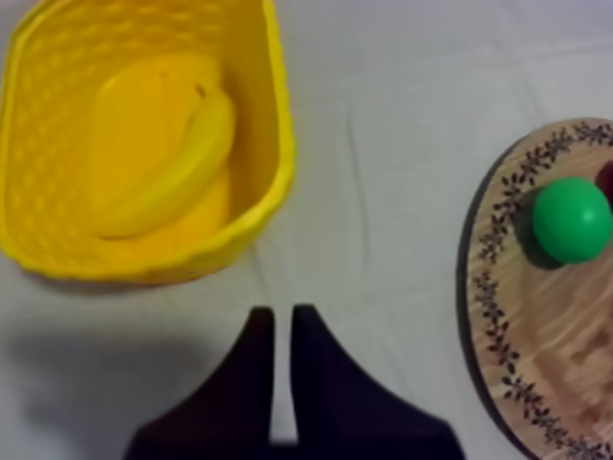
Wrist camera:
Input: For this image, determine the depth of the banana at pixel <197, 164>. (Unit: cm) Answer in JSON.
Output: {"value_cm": 33.1}
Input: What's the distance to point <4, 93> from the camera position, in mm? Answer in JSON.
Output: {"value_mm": 271}
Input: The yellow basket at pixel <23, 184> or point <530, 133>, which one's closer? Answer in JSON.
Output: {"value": "yellow basket at pixel <23, 184>"}
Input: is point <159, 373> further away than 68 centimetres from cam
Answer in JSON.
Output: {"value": false}
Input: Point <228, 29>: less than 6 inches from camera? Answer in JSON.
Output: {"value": false}
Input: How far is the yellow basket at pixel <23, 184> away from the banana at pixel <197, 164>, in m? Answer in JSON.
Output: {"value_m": 0.127}
